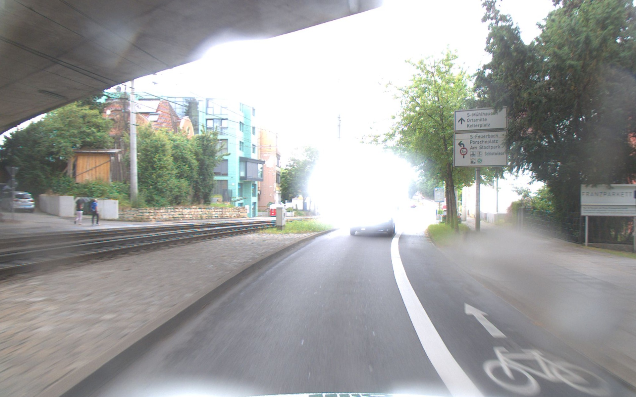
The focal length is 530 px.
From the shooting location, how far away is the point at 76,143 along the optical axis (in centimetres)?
4922

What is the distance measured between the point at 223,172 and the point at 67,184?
3233 centimetres

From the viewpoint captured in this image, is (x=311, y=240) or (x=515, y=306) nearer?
(x=515, y=306)

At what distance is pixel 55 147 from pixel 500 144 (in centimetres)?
4679

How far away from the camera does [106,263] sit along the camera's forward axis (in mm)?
11572

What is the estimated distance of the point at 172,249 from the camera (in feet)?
49.0

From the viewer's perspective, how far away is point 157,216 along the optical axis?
47.5 meters

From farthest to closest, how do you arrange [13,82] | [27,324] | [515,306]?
[13,82] → [515,306] → [27,324]

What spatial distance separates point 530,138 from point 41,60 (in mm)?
17789

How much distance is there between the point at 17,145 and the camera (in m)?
55.7

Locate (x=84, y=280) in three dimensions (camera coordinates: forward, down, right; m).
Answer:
(9.04, 1.37, -4.04)

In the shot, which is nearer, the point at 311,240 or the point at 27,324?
the point at 27,324

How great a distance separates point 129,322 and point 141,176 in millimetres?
45087

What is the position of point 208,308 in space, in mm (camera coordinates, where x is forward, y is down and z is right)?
(7156, 1449, -1533)

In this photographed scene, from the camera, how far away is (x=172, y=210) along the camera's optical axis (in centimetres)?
5053

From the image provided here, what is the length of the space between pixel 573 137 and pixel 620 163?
1789 millimetres

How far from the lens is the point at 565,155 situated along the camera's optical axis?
18379mm

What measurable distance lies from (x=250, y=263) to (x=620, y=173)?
46.0 feet

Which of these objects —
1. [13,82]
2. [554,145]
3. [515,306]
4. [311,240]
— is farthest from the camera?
[13,82]

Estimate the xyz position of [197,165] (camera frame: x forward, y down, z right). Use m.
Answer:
(56.09, -2.95, -13.20)

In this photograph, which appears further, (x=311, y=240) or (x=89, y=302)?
(x=311, y=240)

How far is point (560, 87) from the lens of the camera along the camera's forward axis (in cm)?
1929

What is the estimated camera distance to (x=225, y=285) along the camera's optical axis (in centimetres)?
869
